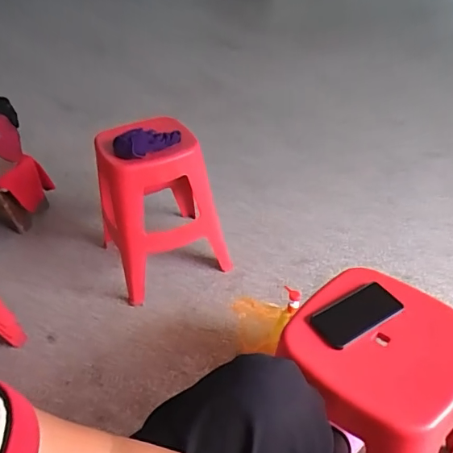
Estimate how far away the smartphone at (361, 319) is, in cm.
80.3
